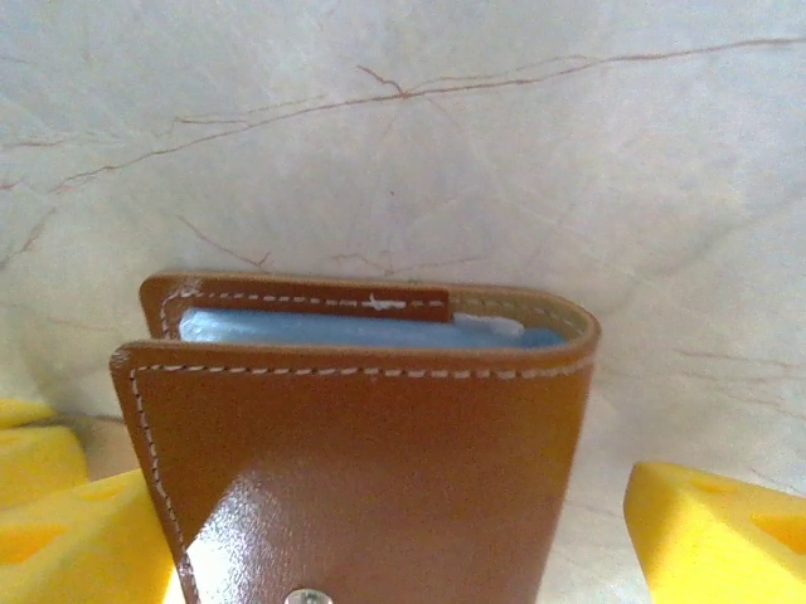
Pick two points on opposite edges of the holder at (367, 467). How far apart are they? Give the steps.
Physical size ≈ 6.8 cm
Edges: (130, 434), (573, 456)
Size in pixels = √((573 − 130)² + (456 − 434)²) = 444 px
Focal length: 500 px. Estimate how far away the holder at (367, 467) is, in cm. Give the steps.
Distance = focal length × physical size / size in pixels = 500 × 6.8 / 444 = 7.7 cm
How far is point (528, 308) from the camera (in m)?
0.084
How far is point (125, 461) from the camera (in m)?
0.123
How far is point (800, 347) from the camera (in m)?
0.082
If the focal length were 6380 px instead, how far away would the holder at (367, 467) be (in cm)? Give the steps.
Distance = focal length × physical size / size in pixels = 6380 × 6.8 / 444 = 97.7 cm
